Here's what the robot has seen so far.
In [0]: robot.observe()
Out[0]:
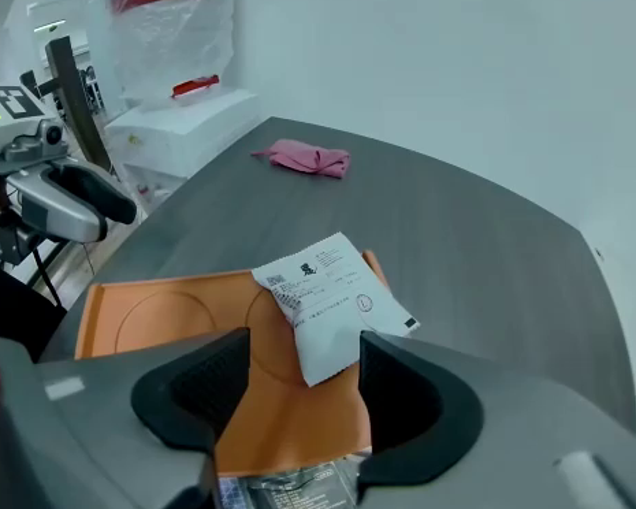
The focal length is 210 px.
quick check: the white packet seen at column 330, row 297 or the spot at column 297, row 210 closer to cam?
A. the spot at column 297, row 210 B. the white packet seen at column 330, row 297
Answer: B
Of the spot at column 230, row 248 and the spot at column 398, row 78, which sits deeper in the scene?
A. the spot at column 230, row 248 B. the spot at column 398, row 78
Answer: B
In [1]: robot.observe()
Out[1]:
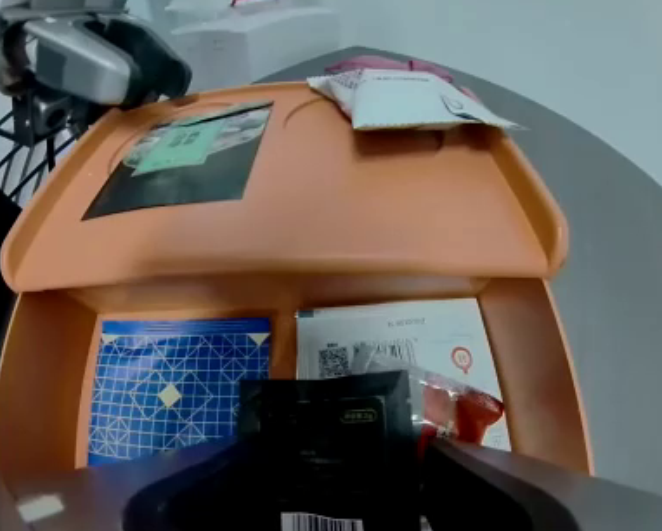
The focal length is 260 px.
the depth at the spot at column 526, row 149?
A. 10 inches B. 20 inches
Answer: A
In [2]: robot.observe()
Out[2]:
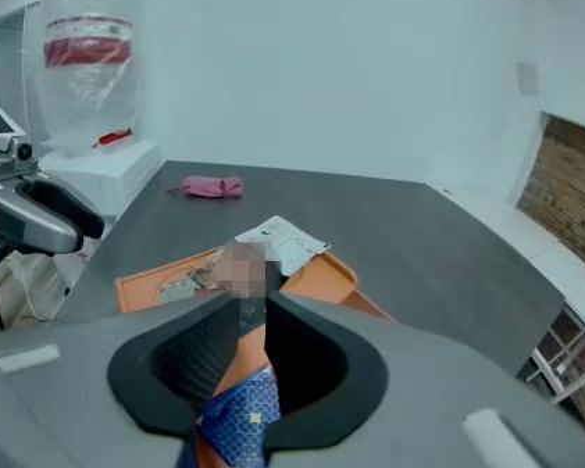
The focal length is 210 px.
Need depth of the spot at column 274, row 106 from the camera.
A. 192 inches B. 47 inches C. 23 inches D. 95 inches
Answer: C
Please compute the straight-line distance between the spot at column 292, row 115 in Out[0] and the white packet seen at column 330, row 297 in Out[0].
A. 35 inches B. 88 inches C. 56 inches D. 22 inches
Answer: D
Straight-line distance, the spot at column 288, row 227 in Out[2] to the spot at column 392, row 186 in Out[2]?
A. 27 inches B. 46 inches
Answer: A
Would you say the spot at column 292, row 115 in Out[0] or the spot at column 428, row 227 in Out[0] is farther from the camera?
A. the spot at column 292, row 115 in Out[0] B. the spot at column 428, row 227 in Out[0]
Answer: A
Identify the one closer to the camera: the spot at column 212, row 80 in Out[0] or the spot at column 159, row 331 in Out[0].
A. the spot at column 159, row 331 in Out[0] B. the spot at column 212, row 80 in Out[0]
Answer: A
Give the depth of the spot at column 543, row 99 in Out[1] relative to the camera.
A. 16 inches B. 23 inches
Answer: A
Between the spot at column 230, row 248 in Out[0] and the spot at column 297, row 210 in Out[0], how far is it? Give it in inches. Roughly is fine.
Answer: 4 inches
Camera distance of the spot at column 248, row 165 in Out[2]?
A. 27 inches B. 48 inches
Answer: A
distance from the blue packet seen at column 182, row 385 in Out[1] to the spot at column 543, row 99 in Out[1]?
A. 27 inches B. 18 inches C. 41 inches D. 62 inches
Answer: A
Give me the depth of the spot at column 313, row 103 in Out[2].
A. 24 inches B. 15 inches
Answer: A
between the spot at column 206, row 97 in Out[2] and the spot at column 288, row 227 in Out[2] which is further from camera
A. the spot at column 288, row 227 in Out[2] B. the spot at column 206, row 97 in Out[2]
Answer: B
